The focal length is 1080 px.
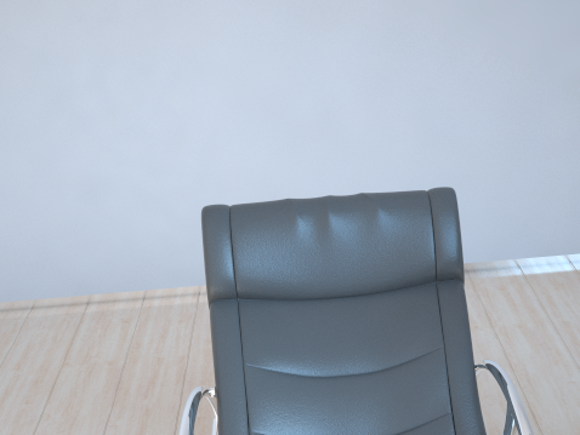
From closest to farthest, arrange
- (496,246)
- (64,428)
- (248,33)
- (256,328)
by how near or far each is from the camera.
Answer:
(256,328), (64,428), (248,33), (496,246)

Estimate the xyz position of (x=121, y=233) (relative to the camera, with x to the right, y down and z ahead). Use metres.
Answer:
(-0.74, 0.07, 4.93)

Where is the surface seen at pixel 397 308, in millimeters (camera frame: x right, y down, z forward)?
(298, 253, 2974)

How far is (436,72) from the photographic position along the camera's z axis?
471 cm

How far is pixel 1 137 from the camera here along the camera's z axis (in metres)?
4.78

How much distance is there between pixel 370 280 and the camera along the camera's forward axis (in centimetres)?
302

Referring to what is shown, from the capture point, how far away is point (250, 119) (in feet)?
15.6

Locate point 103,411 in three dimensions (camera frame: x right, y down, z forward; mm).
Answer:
(-676, 711, 4019)

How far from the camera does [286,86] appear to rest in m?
4.72

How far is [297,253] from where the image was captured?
3.03 meters

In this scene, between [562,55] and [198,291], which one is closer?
[562,55]

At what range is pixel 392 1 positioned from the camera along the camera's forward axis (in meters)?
4.61

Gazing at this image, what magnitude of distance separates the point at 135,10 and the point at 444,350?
2401 millimetres

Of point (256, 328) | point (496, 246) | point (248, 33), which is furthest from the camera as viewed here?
point (496, 246)

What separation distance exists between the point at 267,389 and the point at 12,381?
1.84 meters

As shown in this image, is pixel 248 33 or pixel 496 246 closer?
pixel 248 33

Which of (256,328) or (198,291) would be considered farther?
(198,291)

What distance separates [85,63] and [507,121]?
6.06 ft

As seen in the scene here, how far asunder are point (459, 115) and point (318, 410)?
231 cm

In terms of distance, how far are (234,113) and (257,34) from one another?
1.17 feet

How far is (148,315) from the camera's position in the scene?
190 inches

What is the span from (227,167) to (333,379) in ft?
6.96

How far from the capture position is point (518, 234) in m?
4.95
